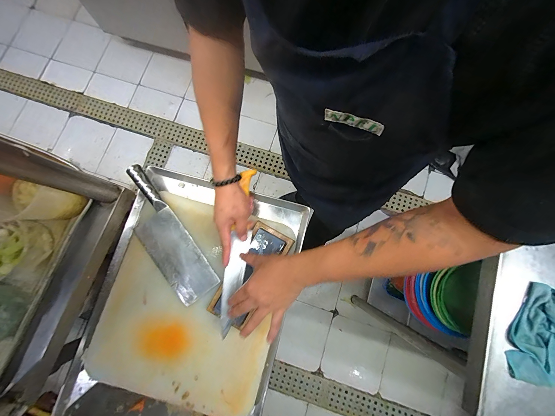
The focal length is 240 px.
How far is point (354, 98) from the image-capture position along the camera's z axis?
0.758ft

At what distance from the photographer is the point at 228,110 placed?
0.409m

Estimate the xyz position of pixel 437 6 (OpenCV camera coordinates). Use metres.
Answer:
(0.098, -0.124, 0.148)

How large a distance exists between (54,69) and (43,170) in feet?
5.928

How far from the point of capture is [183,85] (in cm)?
149.4

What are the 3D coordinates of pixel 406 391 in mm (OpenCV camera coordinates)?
(634, 902, 1190)

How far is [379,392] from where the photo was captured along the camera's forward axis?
1.194 meters

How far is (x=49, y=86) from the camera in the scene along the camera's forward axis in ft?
4.849

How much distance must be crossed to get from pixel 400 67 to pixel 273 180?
119.3cm

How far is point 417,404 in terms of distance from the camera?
1.184 meters

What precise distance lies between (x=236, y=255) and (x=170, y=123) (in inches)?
50.24

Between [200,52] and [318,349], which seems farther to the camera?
[318,349]

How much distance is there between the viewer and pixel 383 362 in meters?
1.214

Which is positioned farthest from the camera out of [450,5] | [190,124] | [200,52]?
[190,124]

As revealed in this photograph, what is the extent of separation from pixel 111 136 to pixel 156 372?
4.570 feet

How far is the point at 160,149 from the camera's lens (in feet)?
4.635

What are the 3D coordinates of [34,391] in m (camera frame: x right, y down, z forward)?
(-0.414, 0.313, 0.412)

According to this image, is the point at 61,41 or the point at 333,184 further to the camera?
the point at 61,41

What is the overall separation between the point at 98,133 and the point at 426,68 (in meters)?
1.717

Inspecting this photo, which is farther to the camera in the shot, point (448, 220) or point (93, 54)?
point (93, 54)

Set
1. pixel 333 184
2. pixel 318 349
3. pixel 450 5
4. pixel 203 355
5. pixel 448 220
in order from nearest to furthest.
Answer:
1. pixel 450 5
2. pixel 448 220
3. pixel 203 355
4. pixel 333 184
5. pixel 318 349

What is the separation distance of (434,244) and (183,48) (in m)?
1.824

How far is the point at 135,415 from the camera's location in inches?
18.75
